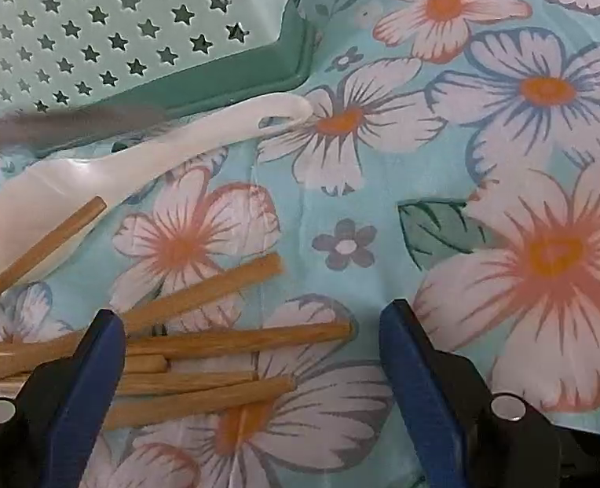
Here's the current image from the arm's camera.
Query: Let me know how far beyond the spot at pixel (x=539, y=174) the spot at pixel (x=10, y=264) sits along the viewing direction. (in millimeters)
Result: 51 millimeters, approximately.
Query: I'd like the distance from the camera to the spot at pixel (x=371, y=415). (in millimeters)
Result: The spot at pixel (x=371, y=415) sits about 104 millimeters away.
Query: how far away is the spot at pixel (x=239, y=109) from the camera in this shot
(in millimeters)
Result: The spot at pixel (x=239, y=109) sits about 186 millimeters away.
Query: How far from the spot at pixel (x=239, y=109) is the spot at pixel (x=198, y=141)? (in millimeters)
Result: They're about 21 millimeters apart.
